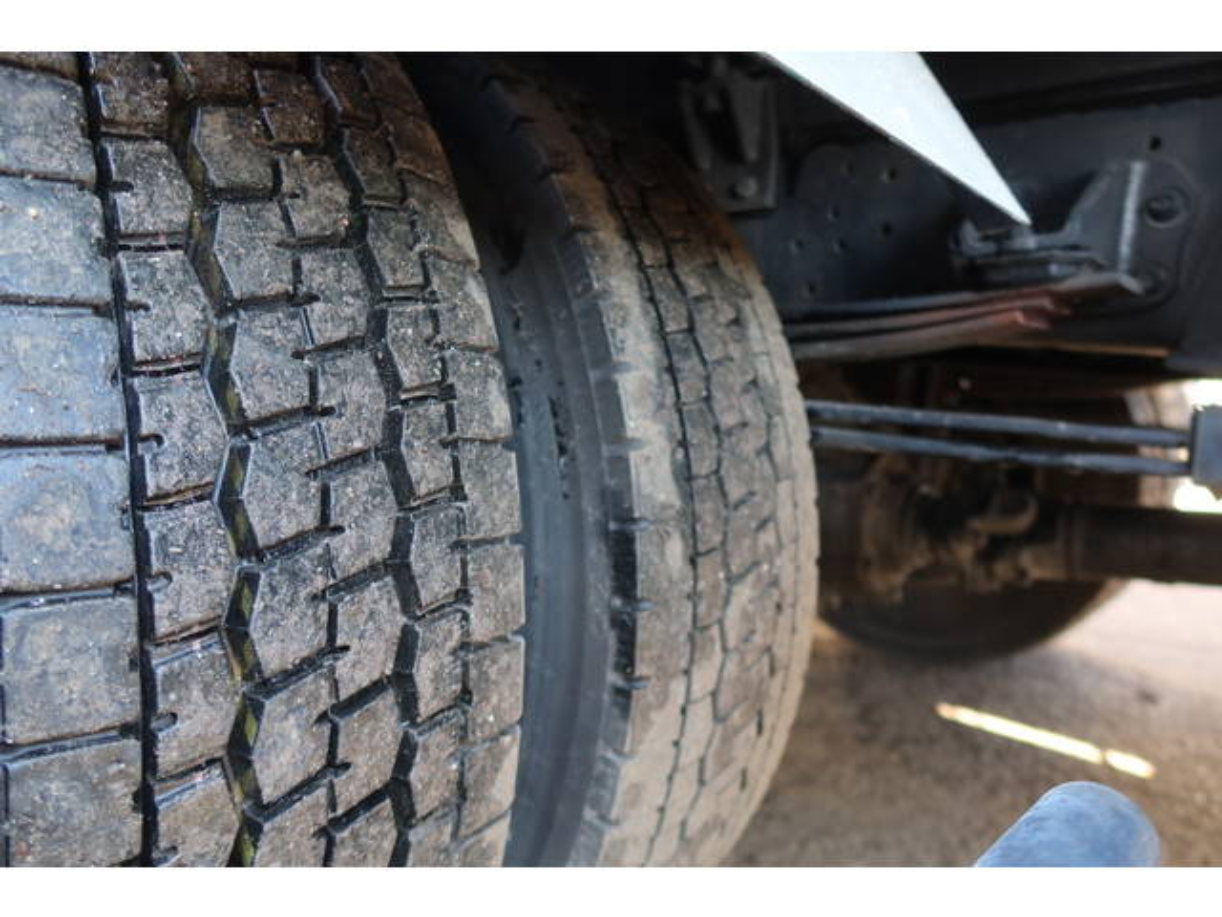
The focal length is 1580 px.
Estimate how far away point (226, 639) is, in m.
1.129
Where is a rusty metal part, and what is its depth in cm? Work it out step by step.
Pixel: (946, 319)
Edges: (793, 346), (1140, 289)
Apparent span = √((1140 − 793)² + (346 − 289)²) = 352 px
True span ≈ 39.6 cm
Depth = focal length × true span ÷ apparent span = 1580 × 39.6 ÷ 352 = 177.8 cm
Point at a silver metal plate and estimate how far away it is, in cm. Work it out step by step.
Pixel: (905, 113)
Edges: (766, 52), (1030, 218)
Apparent span = √((1030 − 766)² + (218 − 52)²) = 312 px
True span ≈ 23.3 cm
Depth = focal length × true span ÷ apparent span = 1580 × 23.3 ÷ 312 = 118.0 cm
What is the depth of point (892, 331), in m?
1.814
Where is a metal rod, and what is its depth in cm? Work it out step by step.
Pixel: (997, 423)
Edges: (806, 407), (1188, 438)
Apparent span = √((1188 − 806)² + (438 − 407)²) = 383 px
True span ≈ 44.5 cm
Depth = focal length × true span ÷ apparent span = 1580 × 44.5 ÷ 383 = 183.6 cm
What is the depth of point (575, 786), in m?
1.498
